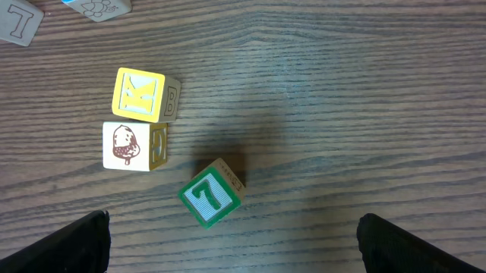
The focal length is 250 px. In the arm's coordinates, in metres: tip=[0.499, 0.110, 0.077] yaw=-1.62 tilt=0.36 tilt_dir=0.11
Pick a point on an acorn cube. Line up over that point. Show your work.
Acorn cube: pixel (130, 144)
Going straight down, the gripper lands at: (247, 176)
Gap right in the picture: about -0.070 m
Gap up in the picture: about 0.026 m
Picture right, in the arm's axes = (cos(yaw), sin(yaw)) = (cos(-1.62), sin(-1.62)) = (-0.049, -0.999)
Picture up, in the arm's axes = (-sin(yaw), cos(yaw)) = (0.999, -0.049)
Move = gap right * picture right + gap up * picture up = -0.070 * (-0.049, -0.999) + 0.026 * (0.999, -0.049) = (0.029, 0.069) m
Goal = tip + move = (0.499, 0.110) + (0.029, 0.069) = (0.528, 0.179) m
Length of the move = sqrt(0.029^2 + 0.069^2) = 0.075 m
Lined up before the move (within 0.02 m)? 0.075 >= 0.02, so no
